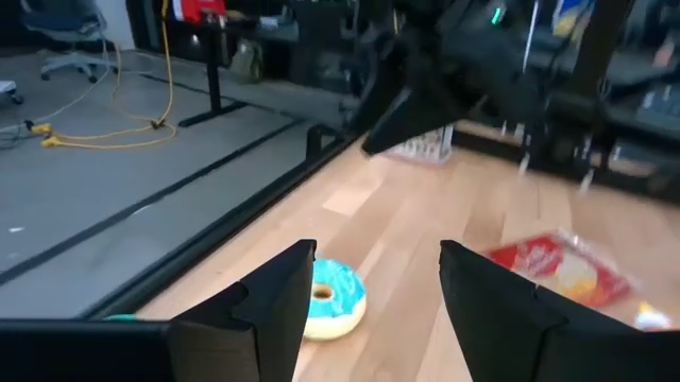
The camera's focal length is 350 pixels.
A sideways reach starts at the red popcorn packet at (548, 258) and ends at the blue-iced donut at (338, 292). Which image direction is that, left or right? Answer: left
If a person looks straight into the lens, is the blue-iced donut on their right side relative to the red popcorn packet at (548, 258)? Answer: yes
